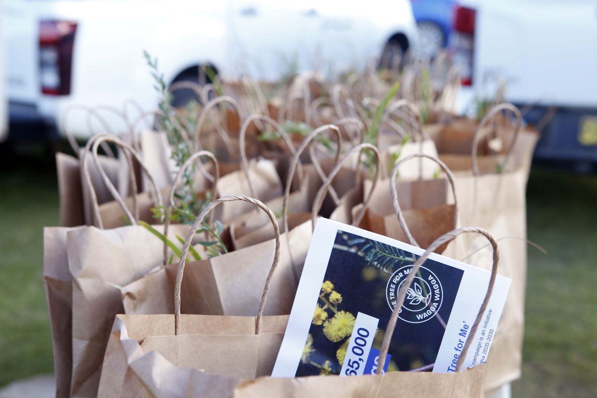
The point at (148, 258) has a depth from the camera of 81.0 cm.
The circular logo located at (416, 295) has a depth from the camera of 68.5 cm.
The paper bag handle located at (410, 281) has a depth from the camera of 63.3 cm.
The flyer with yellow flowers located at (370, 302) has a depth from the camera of 69.4 cm.
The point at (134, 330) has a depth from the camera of 68.2 cm.
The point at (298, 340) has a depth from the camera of 69.4 cm.
